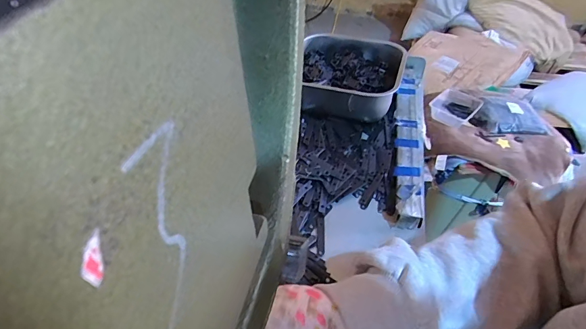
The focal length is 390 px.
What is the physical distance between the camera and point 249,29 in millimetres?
166

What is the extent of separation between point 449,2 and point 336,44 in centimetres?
202.2

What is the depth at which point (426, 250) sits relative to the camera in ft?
1.073

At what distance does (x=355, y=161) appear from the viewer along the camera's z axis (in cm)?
52.7

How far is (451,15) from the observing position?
2.339 m

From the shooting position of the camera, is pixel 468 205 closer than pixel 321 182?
No

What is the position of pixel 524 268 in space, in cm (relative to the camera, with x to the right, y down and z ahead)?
(18.3, 8.2, 30.2)

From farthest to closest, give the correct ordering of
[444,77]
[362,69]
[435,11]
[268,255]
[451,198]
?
[435,11]
[444,77]
[451,198]
[362,69]
[268,255]

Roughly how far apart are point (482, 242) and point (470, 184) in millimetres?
769

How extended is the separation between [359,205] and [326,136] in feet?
0.436

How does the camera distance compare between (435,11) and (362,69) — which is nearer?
(362,69)

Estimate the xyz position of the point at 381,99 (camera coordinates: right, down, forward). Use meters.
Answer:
(0.124, -0.090, 0.542)

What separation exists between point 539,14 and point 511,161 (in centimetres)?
161.0

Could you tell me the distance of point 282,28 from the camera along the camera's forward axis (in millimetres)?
163

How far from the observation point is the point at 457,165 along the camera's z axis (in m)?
0.983

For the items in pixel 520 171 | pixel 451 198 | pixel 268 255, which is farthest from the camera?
pixel 451 198

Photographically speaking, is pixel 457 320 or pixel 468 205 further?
pixel 468 205

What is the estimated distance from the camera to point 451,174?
1.006 m

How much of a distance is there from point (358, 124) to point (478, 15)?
196.5 centimetres

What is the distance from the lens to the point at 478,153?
0.955 m

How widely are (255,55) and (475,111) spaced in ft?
3.408

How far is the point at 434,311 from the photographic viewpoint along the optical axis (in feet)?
0.904

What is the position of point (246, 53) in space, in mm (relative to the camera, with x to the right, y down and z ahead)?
(-20, -48, 171)
